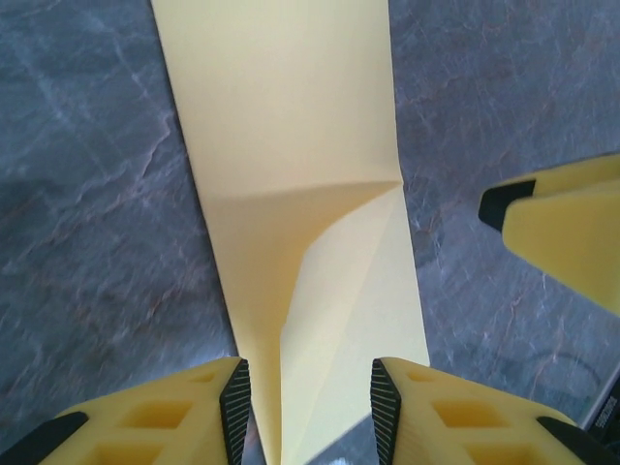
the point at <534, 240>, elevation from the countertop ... 6.1 cm
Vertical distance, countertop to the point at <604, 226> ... 7.9 cm
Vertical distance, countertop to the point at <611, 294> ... 8.0 cm
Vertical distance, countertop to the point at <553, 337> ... 0.0 cm
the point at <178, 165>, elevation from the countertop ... 0.0 cm
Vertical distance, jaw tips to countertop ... 3.8 cm
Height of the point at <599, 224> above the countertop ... 7.8 cm
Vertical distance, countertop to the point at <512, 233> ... 5.4 cm
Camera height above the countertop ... 11.1 cm
